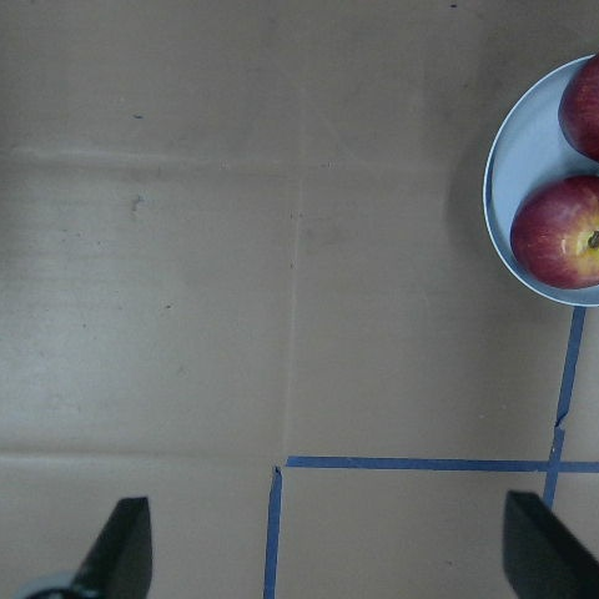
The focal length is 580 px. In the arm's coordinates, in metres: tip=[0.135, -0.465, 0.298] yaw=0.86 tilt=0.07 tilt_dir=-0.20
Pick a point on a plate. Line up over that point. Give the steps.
Plate: at (532, 155)
Spot straight below the gripper: (284, 314)
Error right in the image: about 0.188 m
Error up in the image: about 0.119 m
Image right, in the arm's axes = (cos(yaw), sin(yaw)) = (cos(0.86), sin(0.86)) = (0.652, 0.758)
Image up, in the arm's axes = (-sin(yaw), cos(yaw)) = (-0.758, 0.652)
Move = error right * image right + error up * image up = 0.188 * (0.652, 0.758) + 0.119 * (-0.758, 0.652) = (0.032, 0.220) m
New position = tip + move = (0.135, -0.465) + (0.032, 0.220) = (0.167, -0.245) m
Distance to move = sqrt(0.032^2 + 0.220^2) = 0.222 m
Lined up to begin with (within 0.02 m)? 0.222 >= 0.02, so no
